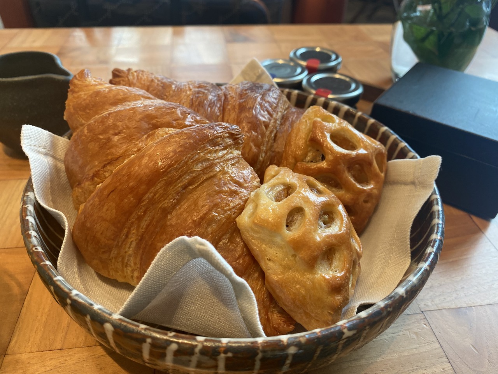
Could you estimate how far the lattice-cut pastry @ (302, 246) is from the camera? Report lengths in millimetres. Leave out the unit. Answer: 237
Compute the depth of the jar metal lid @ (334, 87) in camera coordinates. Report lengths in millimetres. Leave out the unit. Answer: 420
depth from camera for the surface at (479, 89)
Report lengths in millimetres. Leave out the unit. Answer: 381
